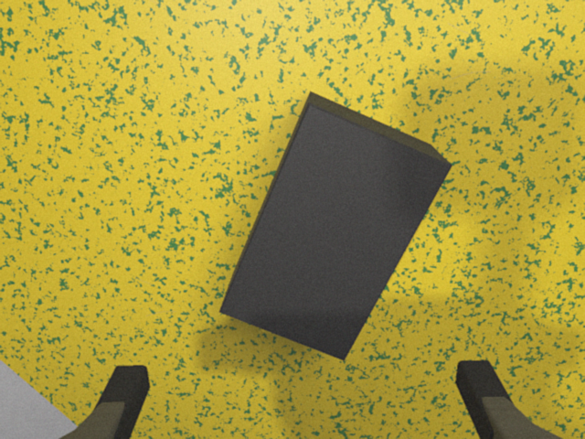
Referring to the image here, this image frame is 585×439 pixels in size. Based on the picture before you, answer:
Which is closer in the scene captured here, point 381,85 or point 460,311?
point 381,85

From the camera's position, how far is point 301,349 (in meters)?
0.269

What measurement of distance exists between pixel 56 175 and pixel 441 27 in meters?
0.187

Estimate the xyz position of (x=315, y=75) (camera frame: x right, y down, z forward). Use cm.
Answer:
(1.0, -6.3, 22.0)

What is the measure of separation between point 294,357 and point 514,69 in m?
0.175

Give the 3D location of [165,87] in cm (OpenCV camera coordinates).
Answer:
(-5.6, -5.9, 22.5)

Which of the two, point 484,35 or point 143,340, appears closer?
point 484,35

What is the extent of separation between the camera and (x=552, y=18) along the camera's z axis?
20.8 cm

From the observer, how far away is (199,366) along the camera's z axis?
275 millimetres

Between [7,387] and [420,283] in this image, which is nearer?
[420,283]

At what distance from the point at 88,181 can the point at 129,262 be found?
0.045 meters

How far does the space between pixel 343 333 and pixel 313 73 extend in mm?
113

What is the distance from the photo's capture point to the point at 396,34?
213mm

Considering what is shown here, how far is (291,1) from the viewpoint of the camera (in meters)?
0.210

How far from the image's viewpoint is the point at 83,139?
0.235 meters

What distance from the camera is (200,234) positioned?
0.249 m

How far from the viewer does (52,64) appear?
224 millimetres
